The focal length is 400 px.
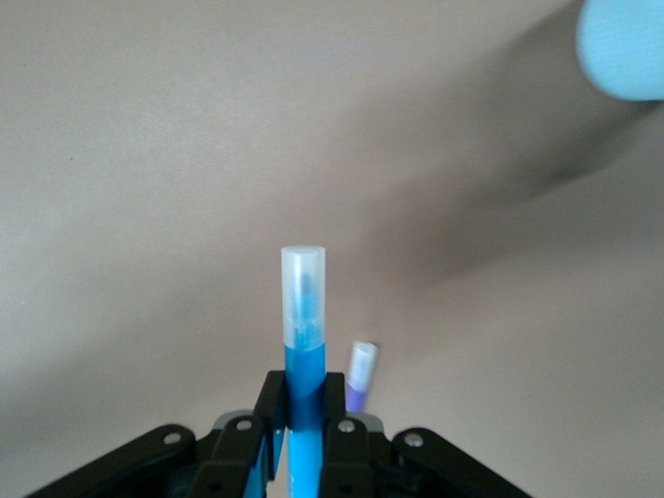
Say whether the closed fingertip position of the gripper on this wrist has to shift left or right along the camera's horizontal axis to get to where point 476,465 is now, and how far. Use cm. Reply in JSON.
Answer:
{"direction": "right", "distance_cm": 4.7}

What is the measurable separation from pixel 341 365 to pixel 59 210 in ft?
0.78

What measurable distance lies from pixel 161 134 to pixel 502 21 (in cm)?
21.6

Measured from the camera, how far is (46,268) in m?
0.31

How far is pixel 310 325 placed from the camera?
0.468 ft

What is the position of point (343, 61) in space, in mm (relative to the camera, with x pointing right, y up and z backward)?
(5, 111, -235)

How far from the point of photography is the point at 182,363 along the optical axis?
1.076ft

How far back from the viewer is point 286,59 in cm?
23.7

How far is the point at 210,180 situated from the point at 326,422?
0.638 ft

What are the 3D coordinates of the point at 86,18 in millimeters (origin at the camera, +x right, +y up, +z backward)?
(-149, 140, -239)

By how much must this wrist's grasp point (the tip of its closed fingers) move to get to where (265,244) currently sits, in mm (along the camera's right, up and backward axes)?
(-38, 64, -118)

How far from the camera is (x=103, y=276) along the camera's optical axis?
0.30m

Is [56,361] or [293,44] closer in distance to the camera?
[293,44]

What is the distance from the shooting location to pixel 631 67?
0.22 m

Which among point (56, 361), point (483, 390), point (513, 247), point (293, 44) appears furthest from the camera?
point (56, 361)

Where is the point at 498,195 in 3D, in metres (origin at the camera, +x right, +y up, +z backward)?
(0.105, 0.035, -0.255)

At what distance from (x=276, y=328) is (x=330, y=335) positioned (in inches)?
1.63

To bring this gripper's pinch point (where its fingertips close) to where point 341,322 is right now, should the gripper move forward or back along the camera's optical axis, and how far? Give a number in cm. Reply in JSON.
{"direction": "forward", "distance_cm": 13.6}

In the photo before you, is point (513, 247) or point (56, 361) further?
point (56, 361)

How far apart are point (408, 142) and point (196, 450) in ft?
0.66

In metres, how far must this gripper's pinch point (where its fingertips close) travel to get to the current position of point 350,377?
0.15

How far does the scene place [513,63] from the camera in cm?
22.7

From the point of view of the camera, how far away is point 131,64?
0.25m

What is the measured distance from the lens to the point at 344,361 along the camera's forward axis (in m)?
0.31

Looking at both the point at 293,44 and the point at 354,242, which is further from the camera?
the point at 354,242

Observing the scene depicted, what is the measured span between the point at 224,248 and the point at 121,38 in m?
0.14

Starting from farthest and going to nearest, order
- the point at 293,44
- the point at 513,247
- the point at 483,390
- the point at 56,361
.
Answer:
the point at 56,361 > the point at 483,390 > the point at 513,247 > the point at 293,44
